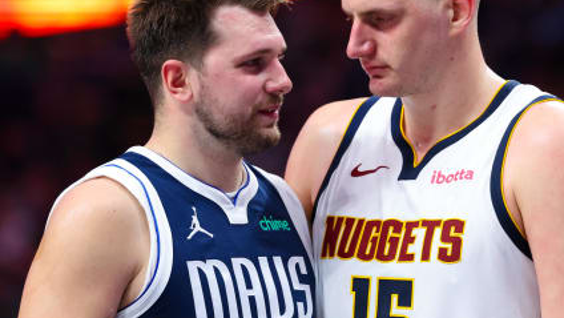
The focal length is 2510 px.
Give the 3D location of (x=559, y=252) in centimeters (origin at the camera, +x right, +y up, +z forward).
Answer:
(69, -23, 623)

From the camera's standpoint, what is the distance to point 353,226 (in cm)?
717

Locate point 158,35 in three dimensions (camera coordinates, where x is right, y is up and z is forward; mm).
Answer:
(-346, 348, 7069)

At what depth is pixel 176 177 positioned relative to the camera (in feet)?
22.6

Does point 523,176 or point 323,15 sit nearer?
point 523,176

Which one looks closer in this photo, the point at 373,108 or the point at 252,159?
the point at 373,108

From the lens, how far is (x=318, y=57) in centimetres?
2478

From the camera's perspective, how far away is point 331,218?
24.0ft

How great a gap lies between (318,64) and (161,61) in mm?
17527

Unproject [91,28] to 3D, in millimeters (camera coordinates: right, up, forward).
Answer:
(-1928, 1317, 25412)

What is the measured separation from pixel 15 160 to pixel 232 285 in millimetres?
17359

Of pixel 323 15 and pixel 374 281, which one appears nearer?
pixel 374 281

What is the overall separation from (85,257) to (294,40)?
1903cm

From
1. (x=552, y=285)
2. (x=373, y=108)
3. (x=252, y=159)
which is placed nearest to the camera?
(x=552, y=285)

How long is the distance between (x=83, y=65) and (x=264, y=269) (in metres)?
18.4

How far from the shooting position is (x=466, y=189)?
6.73m

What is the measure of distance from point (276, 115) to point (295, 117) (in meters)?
16.8

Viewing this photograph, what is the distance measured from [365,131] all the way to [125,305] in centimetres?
134

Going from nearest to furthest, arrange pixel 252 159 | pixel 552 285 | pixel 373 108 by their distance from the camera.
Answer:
pixel 552 285 → pixel 373 108 → pixel 252 159

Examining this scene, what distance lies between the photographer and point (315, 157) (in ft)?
25.1

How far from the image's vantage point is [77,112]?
2454cm

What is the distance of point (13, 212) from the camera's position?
22186 mm

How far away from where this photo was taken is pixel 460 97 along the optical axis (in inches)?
277
